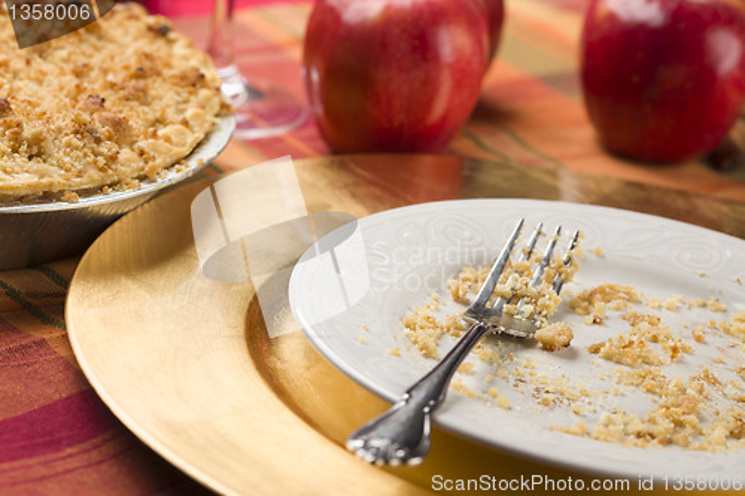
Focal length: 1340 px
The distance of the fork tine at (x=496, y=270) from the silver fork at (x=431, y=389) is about 0.13 metres.
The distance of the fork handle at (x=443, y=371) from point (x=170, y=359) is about 0.12 metres.
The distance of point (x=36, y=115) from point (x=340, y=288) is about 0.19 metres.
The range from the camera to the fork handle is 0.53 metres.
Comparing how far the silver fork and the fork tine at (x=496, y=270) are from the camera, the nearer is the silver fork.
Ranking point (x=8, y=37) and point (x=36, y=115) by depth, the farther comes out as point (x=8, y=37).
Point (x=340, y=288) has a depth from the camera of 0.59 metres.
